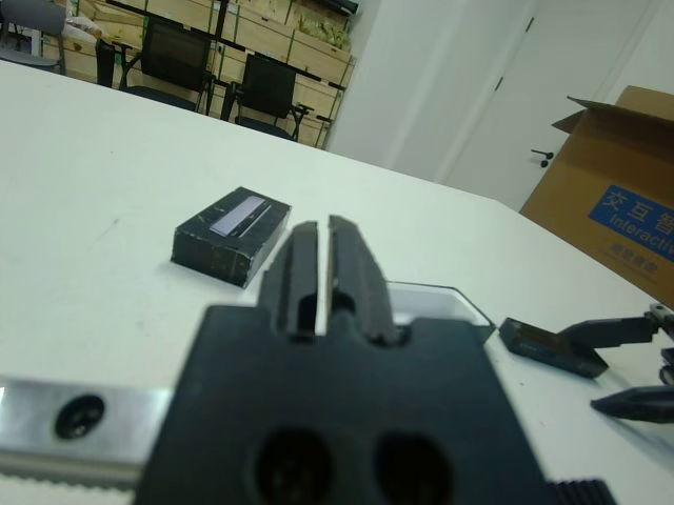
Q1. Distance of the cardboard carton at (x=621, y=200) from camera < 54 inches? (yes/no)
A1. yes

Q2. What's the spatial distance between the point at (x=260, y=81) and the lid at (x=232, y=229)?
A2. 55.3 inches

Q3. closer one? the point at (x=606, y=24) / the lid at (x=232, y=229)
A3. the lid at (x=232, y=229)

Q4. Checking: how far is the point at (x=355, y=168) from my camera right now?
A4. 19.0 inches

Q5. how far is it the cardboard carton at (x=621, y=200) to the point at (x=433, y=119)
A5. 42.9 inches

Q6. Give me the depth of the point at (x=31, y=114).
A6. 10.7 inches

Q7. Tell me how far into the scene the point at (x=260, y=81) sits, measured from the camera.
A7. 53.0 inches

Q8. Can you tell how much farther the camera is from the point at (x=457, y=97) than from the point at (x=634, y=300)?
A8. 51.8 inches

